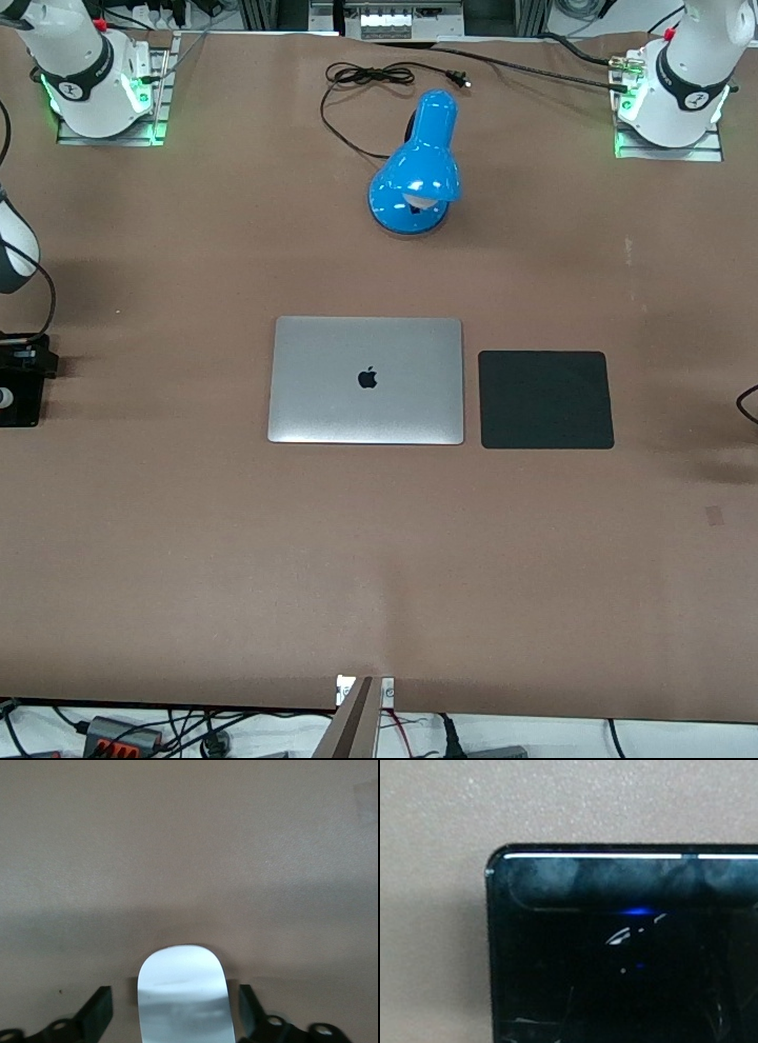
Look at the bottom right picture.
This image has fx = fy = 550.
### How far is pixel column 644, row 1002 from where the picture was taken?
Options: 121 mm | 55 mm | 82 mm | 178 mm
121 mm

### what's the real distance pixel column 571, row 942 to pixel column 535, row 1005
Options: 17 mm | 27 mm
17 mm

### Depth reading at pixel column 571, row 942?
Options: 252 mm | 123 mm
123 mm

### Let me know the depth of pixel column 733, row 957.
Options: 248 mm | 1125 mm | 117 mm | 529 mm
117 mm

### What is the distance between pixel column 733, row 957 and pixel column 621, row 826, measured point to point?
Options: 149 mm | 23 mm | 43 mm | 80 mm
43 mm

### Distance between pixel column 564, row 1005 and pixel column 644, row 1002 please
18 mm

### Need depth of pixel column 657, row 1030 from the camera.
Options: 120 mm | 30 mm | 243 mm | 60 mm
120 mm

